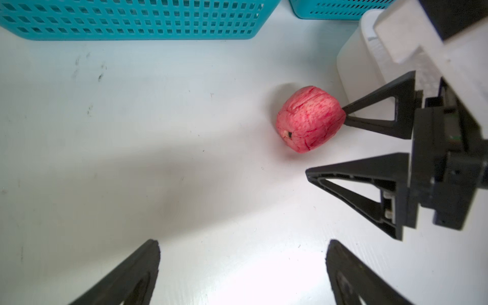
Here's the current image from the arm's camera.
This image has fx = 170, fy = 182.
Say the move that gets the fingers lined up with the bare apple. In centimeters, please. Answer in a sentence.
In the wrist camera view, aligning the jaws with the bare apple takes a move of 7.2 cm right and 3.5 cm up.
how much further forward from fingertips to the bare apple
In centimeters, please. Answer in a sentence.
The bare apple lies ahead of the gripper tips, along the gripper axis, by 11.4 cm.
